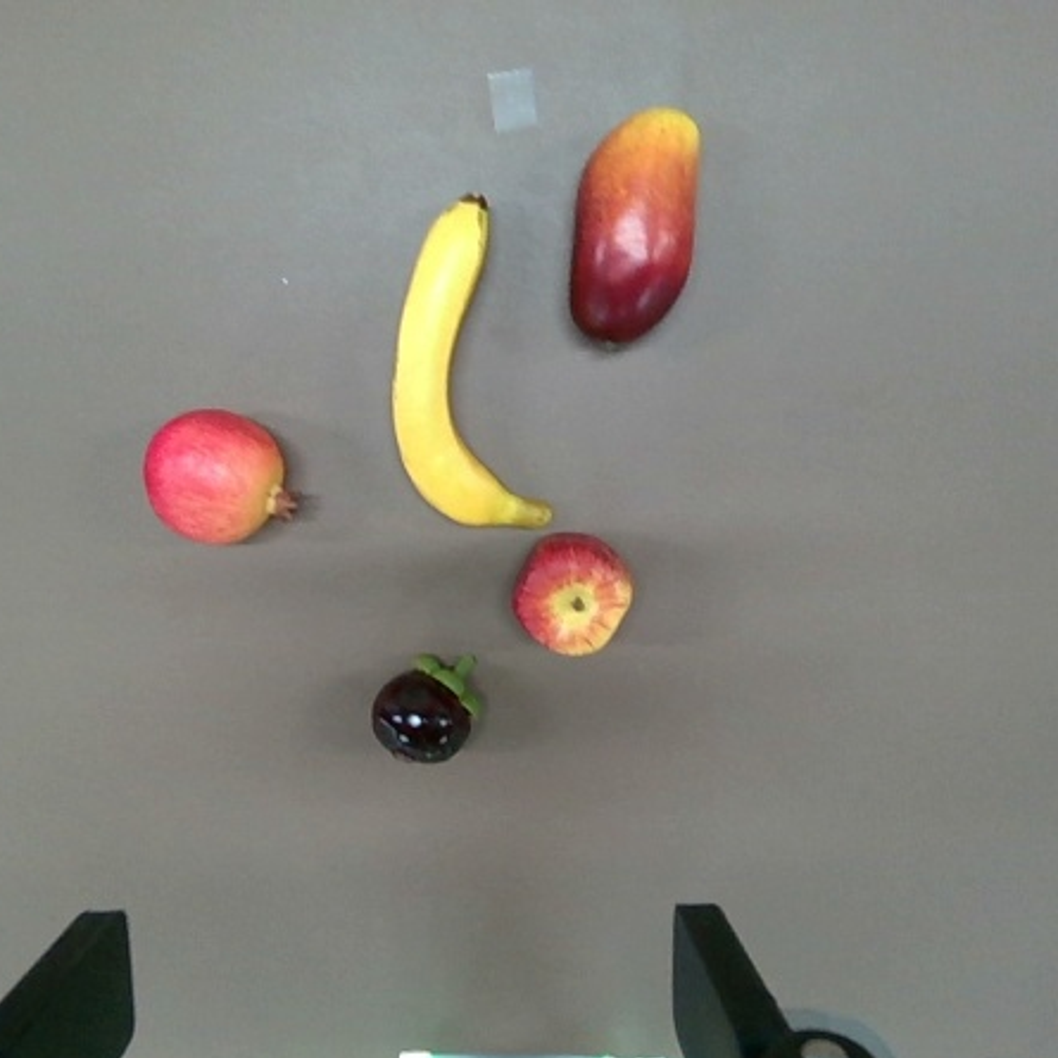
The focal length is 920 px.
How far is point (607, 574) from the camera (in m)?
0.52
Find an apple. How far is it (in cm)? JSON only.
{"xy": [571, 595], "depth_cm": 51.8}
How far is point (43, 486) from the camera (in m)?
0.58
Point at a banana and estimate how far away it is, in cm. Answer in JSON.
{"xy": [441, 464], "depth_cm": 52.8}
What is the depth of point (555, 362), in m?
0.54
